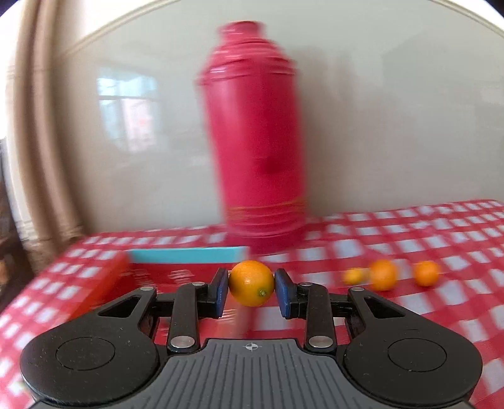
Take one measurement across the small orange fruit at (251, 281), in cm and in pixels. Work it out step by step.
Real span ≈ 2.7 cm
Opposite edges: (251, 260), (251, 306)
Apparent span = 306 − 260 = 46 px
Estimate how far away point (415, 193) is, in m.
0.430
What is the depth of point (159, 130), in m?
0.449
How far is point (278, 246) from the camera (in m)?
0.349
